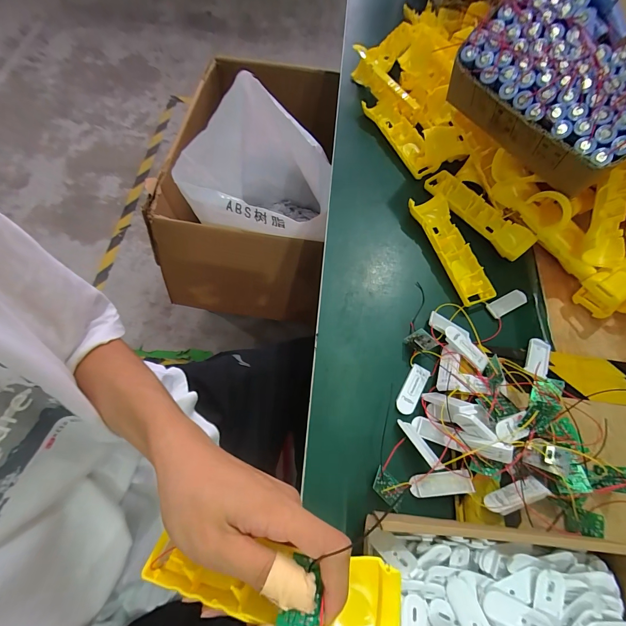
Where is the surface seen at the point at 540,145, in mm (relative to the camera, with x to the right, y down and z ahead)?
(245, -181, 346)

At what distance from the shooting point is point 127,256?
1277mm

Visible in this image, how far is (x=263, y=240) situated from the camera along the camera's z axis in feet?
2.286

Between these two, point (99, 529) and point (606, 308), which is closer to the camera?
point (99, 529)

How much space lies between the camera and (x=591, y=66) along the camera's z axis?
0.322m

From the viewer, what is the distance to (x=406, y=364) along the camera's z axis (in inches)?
14.66

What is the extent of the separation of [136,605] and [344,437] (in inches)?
12.92

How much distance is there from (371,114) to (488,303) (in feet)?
1.167

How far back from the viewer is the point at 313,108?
106.3 cm

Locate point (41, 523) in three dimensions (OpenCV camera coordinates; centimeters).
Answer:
(-24.4, 18.8, 28.1)

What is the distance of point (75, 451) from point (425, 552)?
1.096 feet

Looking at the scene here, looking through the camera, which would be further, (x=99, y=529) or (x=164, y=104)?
(x=164, y=104)

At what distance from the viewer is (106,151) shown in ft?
4.896

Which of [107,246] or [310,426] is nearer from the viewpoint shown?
[310,426]

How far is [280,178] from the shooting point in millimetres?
961

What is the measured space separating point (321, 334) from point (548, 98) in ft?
1.121

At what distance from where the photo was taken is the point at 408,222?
0.453 meters

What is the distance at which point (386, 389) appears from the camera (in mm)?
357

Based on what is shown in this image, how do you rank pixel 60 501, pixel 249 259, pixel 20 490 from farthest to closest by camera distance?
pixel 249 259, pixel 60 501, pixel 20 490

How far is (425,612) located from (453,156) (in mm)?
517

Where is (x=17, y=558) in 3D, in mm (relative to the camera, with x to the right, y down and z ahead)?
(-244, 203, 258)

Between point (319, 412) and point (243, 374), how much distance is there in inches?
8.93

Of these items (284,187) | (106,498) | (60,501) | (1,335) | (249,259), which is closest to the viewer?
(1,335)
